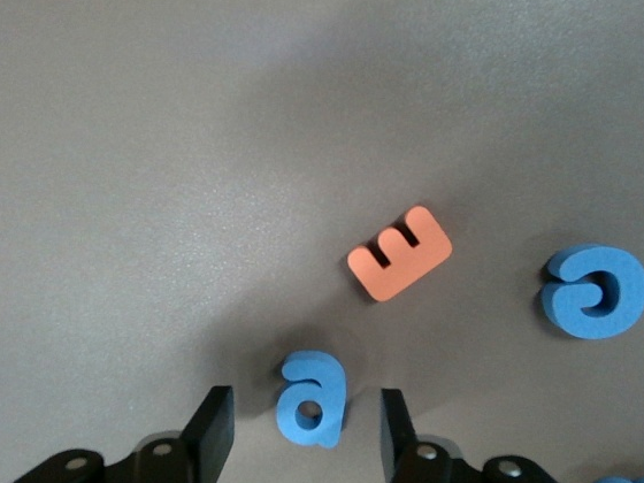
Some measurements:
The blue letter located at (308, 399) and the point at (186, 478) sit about 7 cm from each other.
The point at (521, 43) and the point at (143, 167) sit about 13 cm from each other.
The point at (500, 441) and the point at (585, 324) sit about 5 cm from each other.
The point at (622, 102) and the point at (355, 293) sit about 11 cm from each other.
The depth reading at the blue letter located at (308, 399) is 16 cm.
